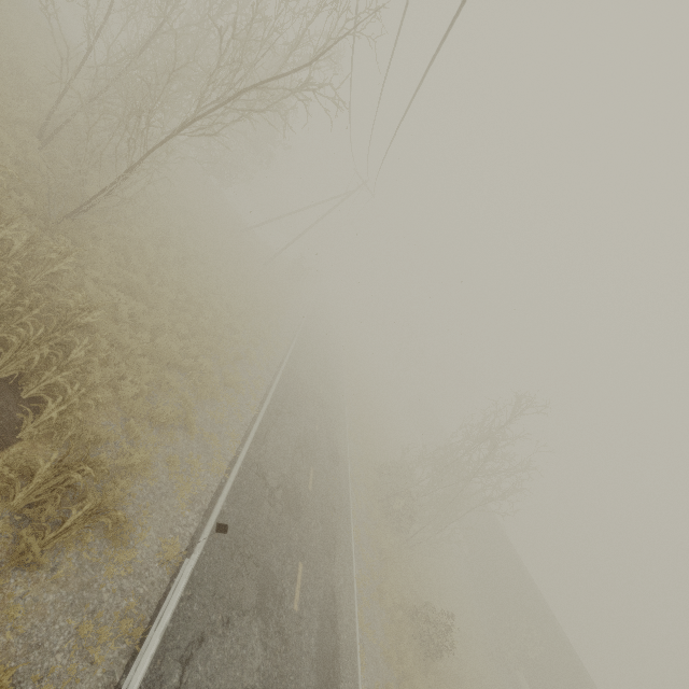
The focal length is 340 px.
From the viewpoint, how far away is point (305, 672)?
349 inches

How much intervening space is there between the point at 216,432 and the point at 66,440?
16.2 feet

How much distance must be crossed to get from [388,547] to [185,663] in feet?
44.8

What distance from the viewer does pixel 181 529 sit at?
27.4ft

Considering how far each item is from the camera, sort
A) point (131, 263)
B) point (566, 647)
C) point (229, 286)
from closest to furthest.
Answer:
point (131, 263), point (229, 286), point (566, 647)

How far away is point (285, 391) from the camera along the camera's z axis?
62.2ft

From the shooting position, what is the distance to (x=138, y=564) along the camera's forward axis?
7.00m

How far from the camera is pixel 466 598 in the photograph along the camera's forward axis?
1120 inches

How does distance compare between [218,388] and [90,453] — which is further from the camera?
[218,388]

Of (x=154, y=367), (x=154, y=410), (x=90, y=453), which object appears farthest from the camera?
(x=154, y=367)

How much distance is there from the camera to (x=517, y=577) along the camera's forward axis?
29.8m

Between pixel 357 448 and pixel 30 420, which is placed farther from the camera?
pixel 357 448

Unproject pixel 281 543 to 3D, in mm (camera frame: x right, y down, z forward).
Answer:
(-2011, 6342, 11000)

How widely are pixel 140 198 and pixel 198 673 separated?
17.8 metres

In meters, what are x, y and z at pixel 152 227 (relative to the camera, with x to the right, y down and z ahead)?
(-8.98, -5.46, 16.09)

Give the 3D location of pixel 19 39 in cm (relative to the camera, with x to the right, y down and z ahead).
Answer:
(-1390, -1307, 1475)

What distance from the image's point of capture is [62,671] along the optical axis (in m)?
5.16

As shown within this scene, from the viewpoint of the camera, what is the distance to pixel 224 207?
31531 millimetres

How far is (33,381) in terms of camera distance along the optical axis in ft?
23.8

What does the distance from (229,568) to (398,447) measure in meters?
34.4

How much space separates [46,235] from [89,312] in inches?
183
